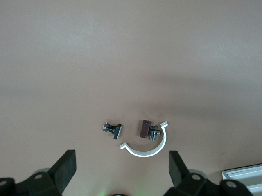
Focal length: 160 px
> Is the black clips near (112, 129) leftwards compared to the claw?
Yes
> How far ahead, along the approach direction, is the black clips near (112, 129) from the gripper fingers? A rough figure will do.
Roughly 40 cm.
